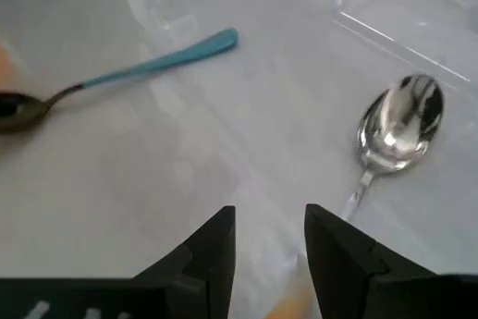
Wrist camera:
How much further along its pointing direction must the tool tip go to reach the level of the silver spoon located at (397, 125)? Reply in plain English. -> Approximately 4.5 cm.
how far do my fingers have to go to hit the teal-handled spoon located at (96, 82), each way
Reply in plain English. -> To get to the teal-handled spoon located at (96, 82): 10.9 cm left, 3.8 cm up and 12.1 cm forward.
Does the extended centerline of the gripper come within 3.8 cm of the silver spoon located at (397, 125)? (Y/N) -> N
